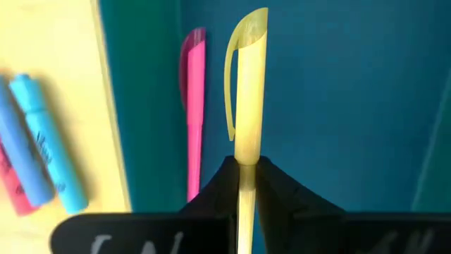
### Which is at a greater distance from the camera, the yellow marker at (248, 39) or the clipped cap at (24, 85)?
The clipped cap

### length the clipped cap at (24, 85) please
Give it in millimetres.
Approximately 28 millimetres

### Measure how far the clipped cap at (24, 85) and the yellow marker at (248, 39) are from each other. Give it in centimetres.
Approximately 18.5 centimetres

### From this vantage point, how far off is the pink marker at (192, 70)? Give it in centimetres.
Approximately 15.0 centimetres

